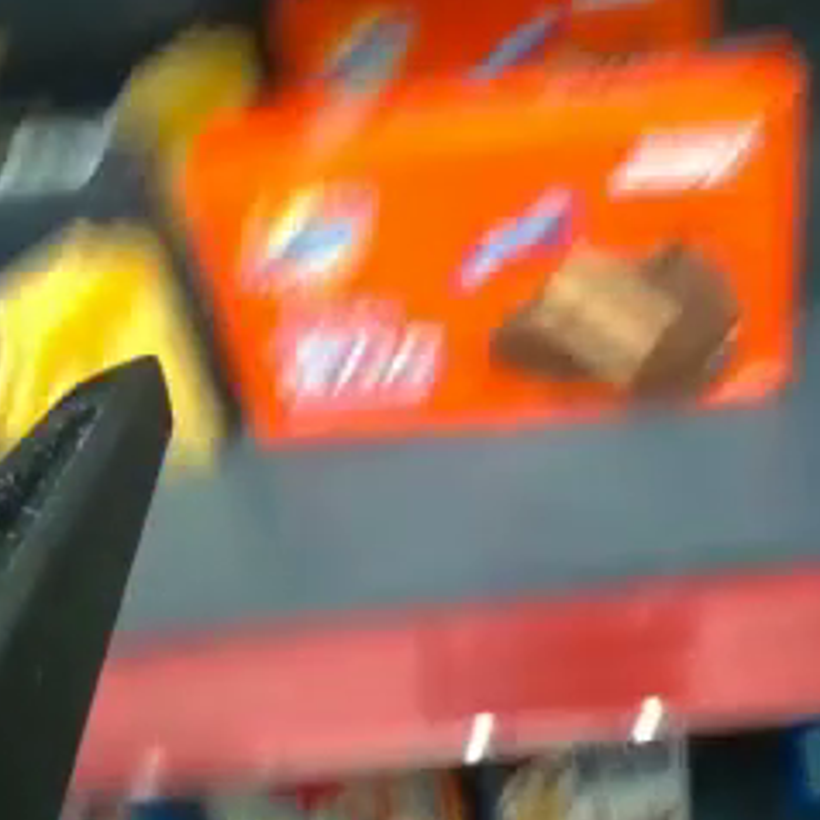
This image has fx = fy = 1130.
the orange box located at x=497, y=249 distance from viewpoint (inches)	12.8
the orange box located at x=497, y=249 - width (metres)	0.104
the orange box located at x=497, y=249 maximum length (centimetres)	17.4
